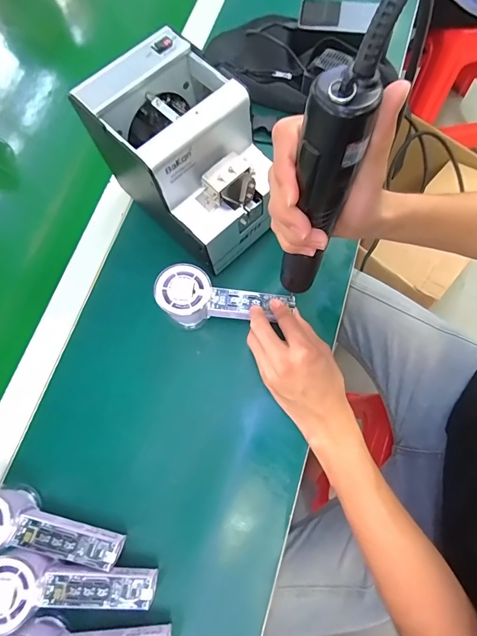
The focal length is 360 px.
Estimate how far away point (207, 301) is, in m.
0.386
